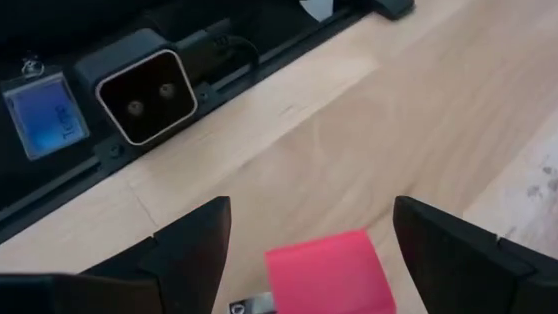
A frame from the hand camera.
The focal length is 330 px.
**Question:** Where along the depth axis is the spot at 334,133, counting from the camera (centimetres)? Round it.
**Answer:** 19 centimetres.

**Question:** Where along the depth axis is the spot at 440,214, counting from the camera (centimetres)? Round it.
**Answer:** 9 centimetres.

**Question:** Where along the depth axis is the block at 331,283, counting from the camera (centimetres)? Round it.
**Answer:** 11 centimetres.

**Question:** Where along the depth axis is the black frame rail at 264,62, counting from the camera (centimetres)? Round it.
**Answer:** 22 centimetres.

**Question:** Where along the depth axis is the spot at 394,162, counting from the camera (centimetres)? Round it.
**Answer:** 17 centimetres.

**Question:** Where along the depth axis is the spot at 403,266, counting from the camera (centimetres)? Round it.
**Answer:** 14 centimetres.

